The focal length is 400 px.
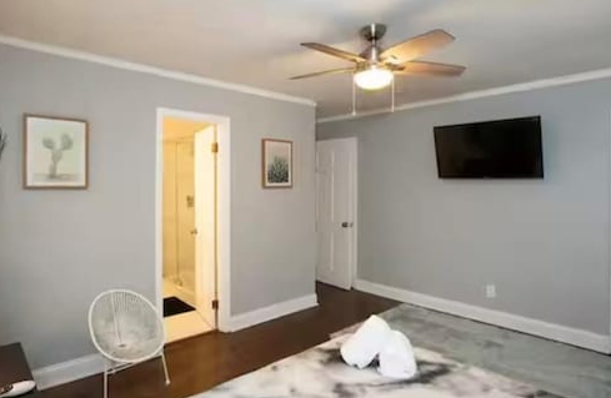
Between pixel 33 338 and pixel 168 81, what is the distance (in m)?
2.18

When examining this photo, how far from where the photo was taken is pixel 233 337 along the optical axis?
3.77 meters

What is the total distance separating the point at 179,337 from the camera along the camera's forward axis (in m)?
3.70

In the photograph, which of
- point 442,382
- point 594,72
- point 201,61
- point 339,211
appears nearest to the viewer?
point 442,382

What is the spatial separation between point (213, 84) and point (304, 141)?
1352 millimetres

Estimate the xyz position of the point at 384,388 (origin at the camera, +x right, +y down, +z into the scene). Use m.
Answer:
(0.33, 0.81, 1.77)

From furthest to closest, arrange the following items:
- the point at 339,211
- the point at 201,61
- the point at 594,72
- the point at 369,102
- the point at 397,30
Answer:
the point at 339,211 → the point at 369,102 → the point at 594,72 → the point at 201,61 → the point at 397,30

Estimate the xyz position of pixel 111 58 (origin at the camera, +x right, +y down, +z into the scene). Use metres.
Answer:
(-1.47, -1.07, 2.87)

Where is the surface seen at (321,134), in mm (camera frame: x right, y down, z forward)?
(224, -957, 5844)

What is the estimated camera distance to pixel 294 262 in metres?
4.51

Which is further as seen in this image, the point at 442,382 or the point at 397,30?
the point at 397,30

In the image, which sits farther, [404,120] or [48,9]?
[404,120]

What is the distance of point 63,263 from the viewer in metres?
2.75

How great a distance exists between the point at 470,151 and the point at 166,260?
4113 mm

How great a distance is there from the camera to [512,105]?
4033mm

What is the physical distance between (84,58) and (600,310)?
466 centimetres

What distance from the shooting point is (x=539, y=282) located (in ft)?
13.1

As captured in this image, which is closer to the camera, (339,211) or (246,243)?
(246,243)

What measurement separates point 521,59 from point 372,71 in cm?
159

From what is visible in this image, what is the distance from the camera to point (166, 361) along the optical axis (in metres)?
3.23

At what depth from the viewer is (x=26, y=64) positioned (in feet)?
8.26

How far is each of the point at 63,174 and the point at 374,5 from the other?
233cm

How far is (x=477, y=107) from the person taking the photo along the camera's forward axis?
4.27 meters
